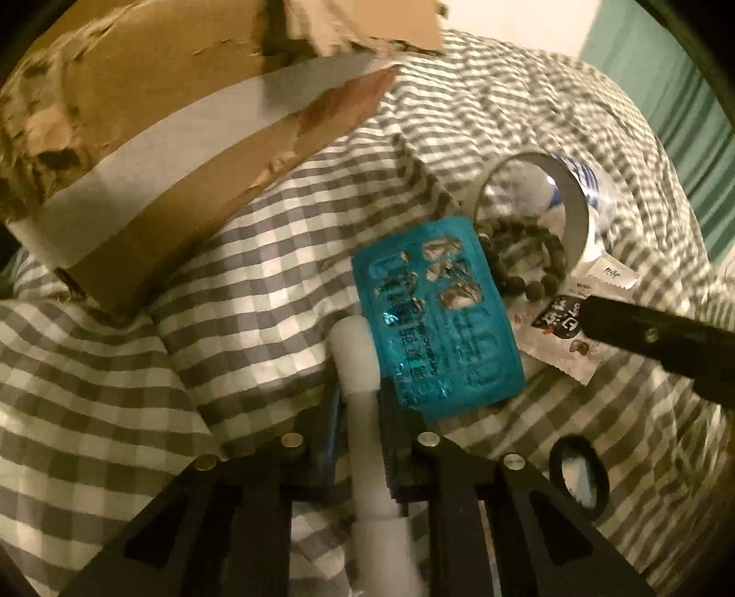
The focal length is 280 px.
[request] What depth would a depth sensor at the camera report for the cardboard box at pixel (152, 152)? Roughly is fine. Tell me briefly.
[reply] 5 cm or so.
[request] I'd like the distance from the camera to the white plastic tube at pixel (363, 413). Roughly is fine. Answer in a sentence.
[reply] The white plastic tube at pixel (363, 413) sits about 11 cm away.
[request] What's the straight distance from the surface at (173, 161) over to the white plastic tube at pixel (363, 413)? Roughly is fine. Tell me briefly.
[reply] Somewhere around 11 cm.
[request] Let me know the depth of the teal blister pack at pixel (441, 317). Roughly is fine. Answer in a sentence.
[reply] I'd say 13 cm.
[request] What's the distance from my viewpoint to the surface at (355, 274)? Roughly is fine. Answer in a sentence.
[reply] It's about 15 cm away.
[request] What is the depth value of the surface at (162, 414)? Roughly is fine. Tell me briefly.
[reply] Roughly 8 cm.
